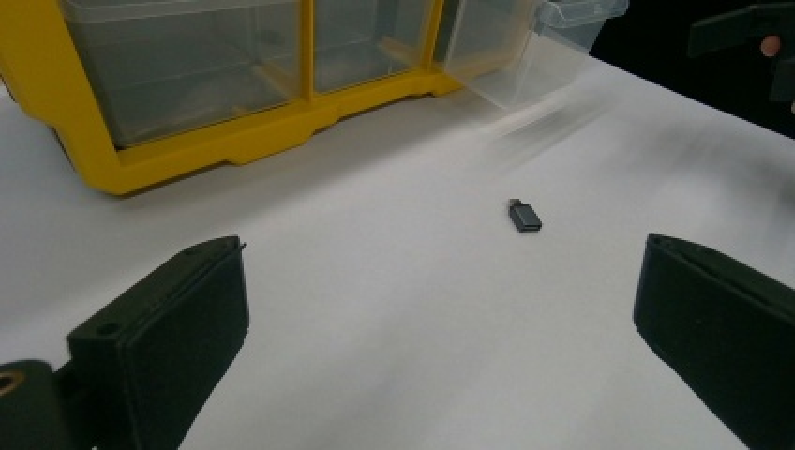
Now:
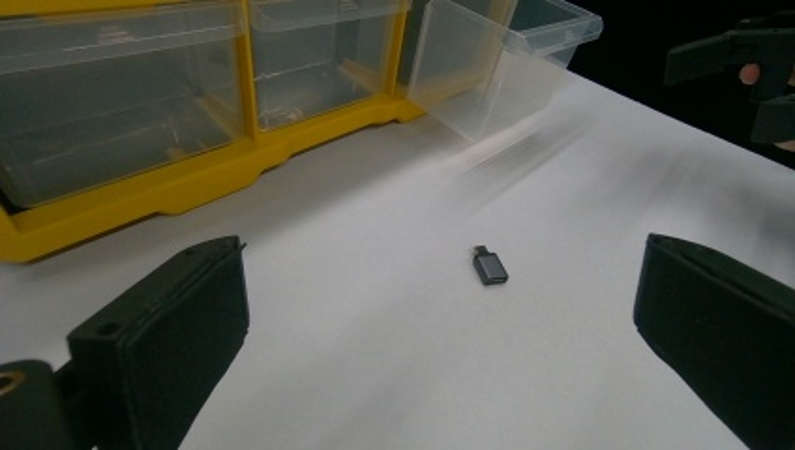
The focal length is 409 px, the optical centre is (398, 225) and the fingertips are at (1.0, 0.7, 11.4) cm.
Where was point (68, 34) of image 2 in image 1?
out of view
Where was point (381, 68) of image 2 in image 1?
[419, 44]
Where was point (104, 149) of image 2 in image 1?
[185, 100]
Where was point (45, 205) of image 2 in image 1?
[140, 145]
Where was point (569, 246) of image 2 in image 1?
[596, 204]
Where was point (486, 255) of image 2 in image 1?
[521, 206]
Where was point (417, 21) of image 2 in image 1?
[454, 5]
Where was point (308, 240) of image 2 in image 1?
[357, 191]
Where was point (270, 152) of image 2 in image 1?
[323, 113]
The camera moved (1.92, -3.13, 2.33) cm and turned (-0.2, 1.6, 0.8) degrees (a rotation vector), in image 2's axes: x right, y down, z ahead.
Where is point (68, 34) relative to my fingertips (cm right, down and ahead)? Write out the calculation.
In image 1: out of view, so can't triangulate
Depth ≈ 15.2 cm
Right of the camera ≈ -12.4 cm
Down from the camera ≈ -7.2 cm
Offset = (right, down, depth) − fingertips = (-12.4, -7.2, 15.2) − (1.0, 0.7, 11.4) = (-13.4, -7.9, 3.8) cm
Between the fingers? no
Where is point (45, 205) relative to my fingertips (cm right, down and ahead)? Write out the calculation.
In image 1: (140, 145)
Lens distortion: small
Without the rotation = (140, 145) rotated by (0.2, -1.6, -0.8) degrees = (122, 146)
Parallax in x = 122 − 45 = 77 px
Pixels from centre = 122 − 398 = -276 px
Depth = (focal length × move right − pixels from centre × move ahead) / parallax = (409 × 1.92 − (-276) × 2.33) / 77 = (785.28 − (-643.08)) / 77 = 1428.36 / 77 = 18.6 cm
Right of the camera = (x − centre x) × depth / focal length = (45 − 398) × 18.6 / 409 = -16.1 cm
Down from the camera = (y − centre y) × depth / focal length = (205 − 225) × 18.6 / 409 = -0.9 cm
Offset = (right, down, depth) − fingertips = (-16.1, -0.9, 18.6) − (1.0, 0.7, 11.4) = (-17.1, -1.6, 7.2) cm
Between the fingers? no
